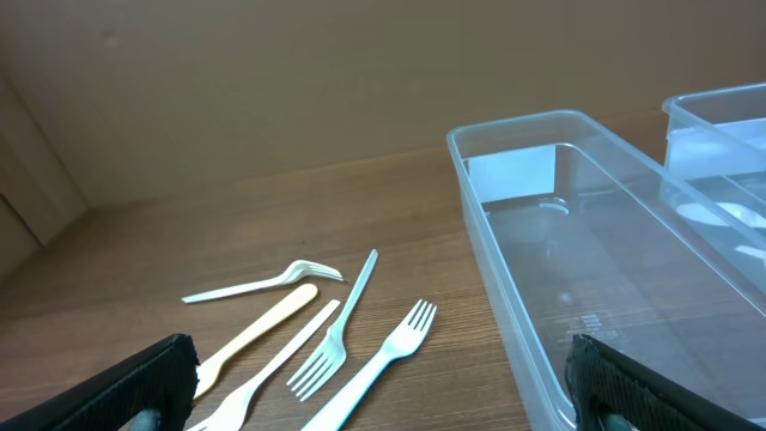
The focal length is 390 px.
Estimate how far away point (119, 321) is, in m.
0.39
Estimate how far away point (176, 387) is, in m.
0.09
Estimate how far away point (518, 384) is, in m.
0.26
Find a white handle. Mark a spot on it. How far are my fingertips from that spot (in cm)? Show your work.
Where the fingertips would meet: pixel (379, 354), depth ≈ 9.5 cm
White handle: pixel (299, 298), depth ≈ 36.5 cm
Forward = object depth - fingertip depth = 36.5 - 9.5 = 27.0 cm
Right of the fingertips ≈ -7.8 cm
Down from the fingertips ≈ 4.3 cm
Straight-line distance = sqrt(forward^2 + right^2 + down^2) = sqrt(27.0^2 + (-7.8)^2 + 4.3^2) = 28.4 cm
